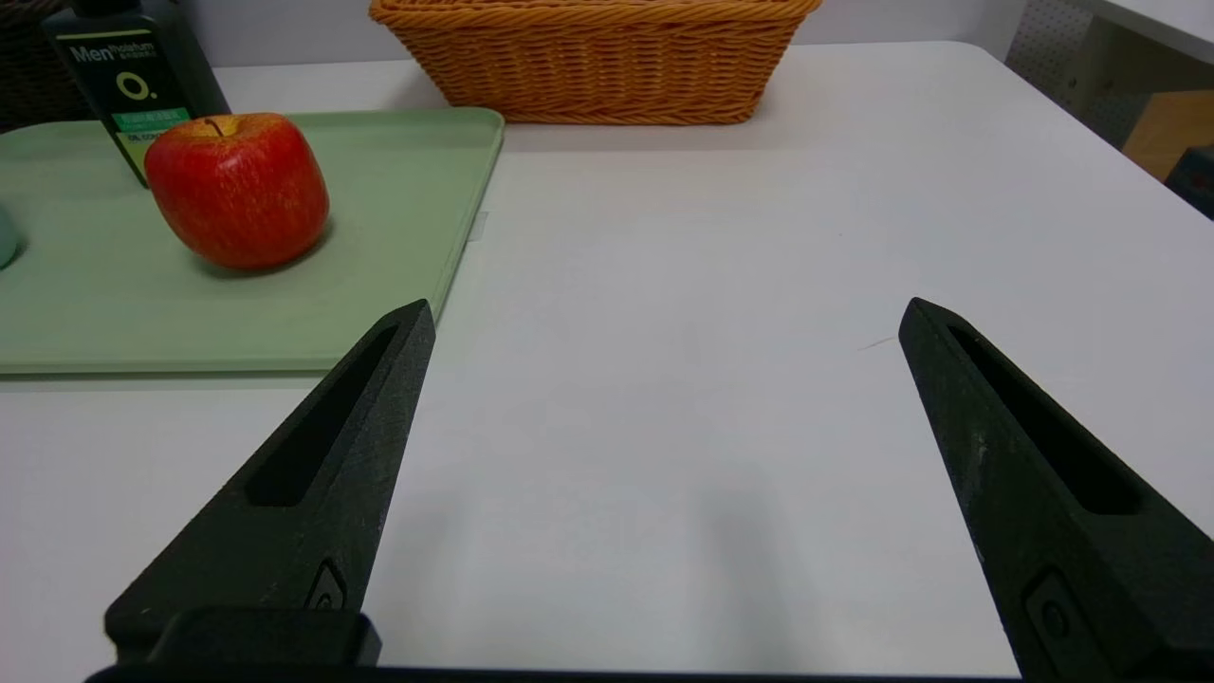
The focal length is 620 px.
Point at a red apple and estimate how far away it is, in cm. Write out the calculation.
Location: (238, 191)
Edge pixels: (204, 116), (279, 266)
Apparent size = √((279 - 204)² + (266 - 116)²) = 168 px
True size ≈ 8.0 cm
Distance from the camera = focal length × true size / apparent size = 620 × 8.0 / 168 = 29.5 cm
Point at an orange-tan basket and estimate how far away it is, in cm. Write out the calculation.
Location: (593, 59)
Edge pixels: (417, 63), (779, 63)
Apparent size = 779 - 417 = 362 px
True size ≈ 24.2 cm
Distance from the camera = focal length × true size / apparent size = 620 × 24.2 / 362 = 41.4 cm
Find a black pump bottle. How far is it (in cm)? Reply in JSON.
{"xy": [136, 76], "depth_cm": 35.2}
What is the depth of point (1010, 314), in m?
0.276
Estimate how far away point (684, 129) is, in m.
0.435
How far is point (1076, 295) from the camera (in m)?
0.284
